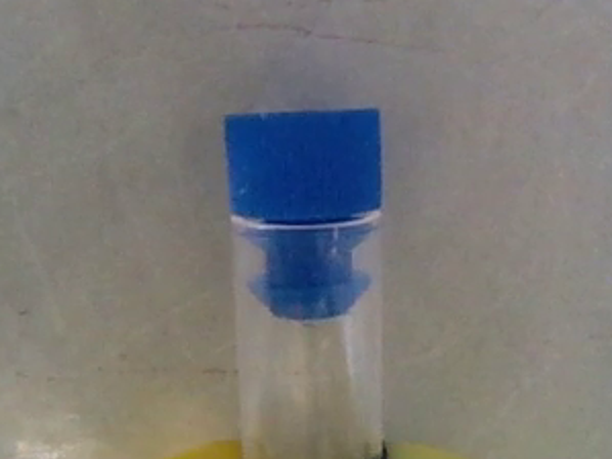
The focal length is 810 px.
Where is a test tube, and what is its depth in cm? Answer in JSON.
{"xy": [303, 169], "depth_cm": 7.4}
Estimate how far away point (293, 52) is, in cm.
8.7
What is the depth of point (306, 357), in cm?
8.8
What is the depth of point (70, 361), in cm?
9.2
